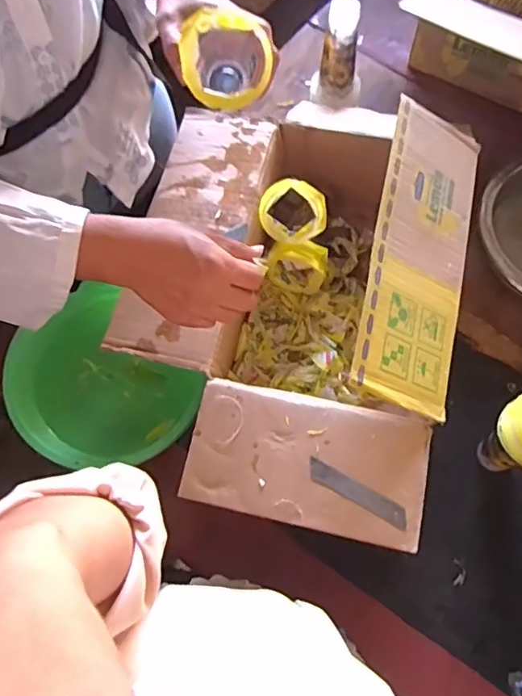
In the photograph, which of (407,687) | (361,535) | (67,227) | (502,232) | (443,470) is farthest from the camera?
(502,232)

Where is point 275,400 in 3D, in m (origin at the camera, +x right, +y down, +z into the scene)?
(0.015, 0.052, 0.530)

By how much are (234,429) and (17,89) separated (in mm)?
356

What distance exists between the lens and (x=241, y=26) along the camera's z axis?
1.439 feet

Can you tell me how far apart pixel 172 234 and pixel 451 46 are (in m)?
0.621

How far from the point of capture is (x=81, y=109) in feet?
1.662

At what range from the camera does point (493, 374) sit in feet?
2.209

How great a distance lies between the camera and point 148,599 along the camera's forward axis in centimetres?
26.8

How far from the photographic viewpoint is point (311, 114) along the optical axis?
67.8 cm

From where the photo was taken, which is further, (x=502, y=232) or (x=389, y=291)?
(x=502, y=232)

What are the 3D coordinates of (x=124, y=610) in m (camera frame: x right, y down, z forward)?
(-0.066, 0.128, 0.255)

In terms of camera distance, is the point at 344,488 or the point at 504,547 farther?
the point at 504,547

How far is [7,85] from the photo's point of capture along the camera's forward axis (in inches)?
16.93

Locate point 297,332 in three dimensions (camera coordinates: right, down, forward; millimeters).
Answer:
(46, -20, 666)

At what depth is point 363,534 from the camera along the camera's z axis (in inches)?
19.31

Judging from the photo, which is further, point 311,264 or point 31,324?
point 311,264

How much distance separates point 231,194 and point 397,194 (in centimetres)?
19.0

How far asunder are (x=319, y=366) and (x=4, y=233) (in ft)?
1.206

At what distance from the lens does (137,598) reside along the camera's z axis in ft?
0.855

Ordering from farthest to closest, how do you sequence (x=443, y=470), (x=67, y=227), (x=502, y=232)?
1. (x=502, y=232)
2. (x=443, y=470)
3. (x=67, y=227)

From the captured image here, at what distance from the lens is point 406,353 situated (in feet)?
1.664

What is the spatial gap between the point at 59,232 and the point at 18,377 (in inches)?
10.22

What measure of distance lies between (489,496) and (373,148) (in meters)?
0.446
